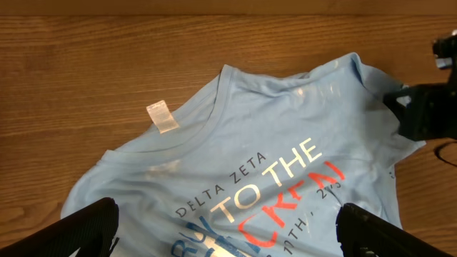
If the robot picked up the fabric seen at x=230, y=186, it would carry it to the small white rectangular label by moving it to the left in the frame.
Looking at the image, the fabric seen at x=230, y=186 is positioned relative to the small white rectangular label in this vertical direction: down.
